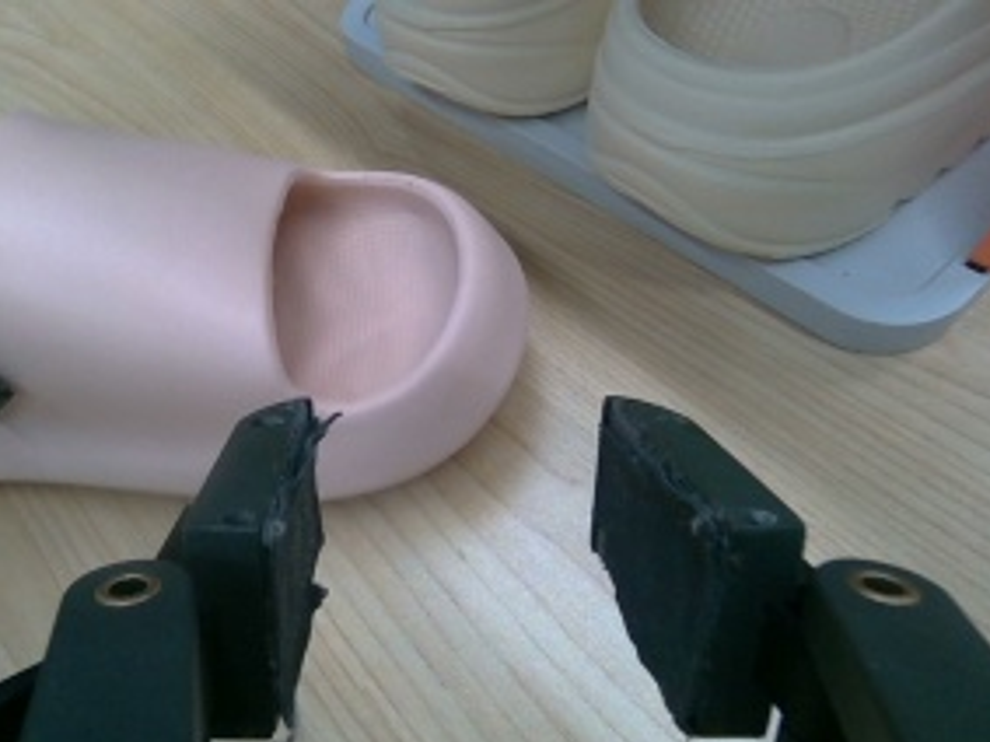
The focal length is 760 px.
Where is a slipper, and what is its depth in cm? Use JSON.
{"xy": [180, 285], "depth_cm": 17.4}
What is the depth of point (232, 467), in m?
0.084
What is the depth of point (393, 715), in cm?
17.5
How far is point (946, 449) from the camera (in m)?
0.181
